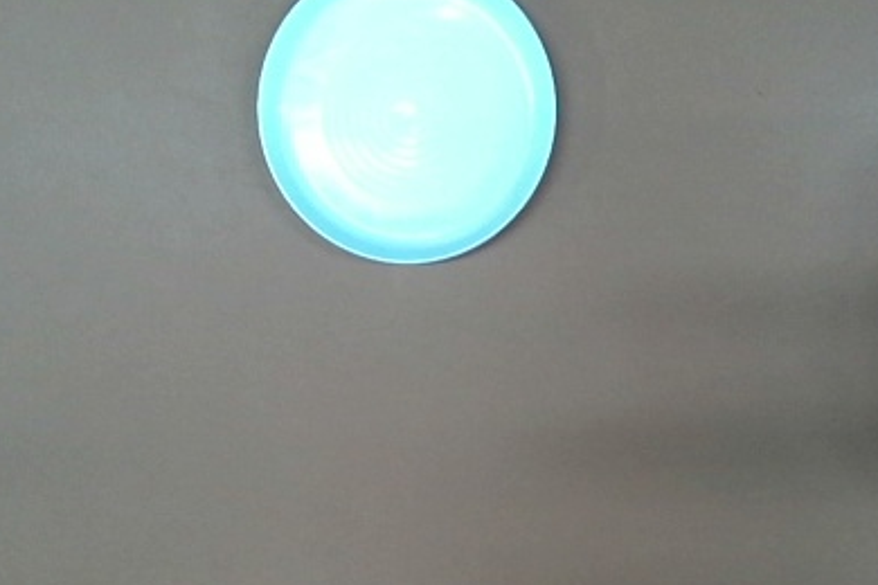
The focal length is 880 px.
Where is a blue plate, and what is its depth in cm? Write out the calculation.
Position in the image: (406, 82)
Edges: (257, 109), (554, 109)
Size in the image = 554 - 257 = 297 px
True size ≈ 18.6 cm
Depth = focal length × true size / size in the image = 880 × 18.6 / 297 = 55.1 cm
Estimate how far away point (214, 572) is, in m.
0.62
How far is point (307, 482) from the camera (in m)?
0.60
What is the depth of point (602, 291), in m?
0.57
